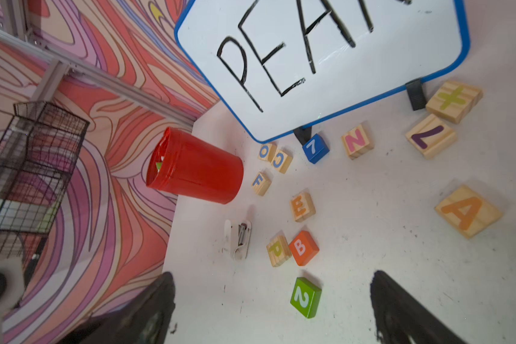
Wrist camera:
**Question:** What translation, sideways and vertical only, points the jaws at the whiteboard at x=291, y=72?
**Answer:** 1.8 cm right / 7.2 cm up

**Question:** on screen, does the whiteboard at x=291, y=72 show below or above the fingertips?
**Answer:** above

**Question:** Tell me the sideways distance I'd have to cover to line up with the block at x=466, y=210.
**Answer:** 15.8 cm right

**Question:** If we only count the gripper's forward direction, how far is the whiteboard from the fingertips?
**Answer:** 23.5 cm

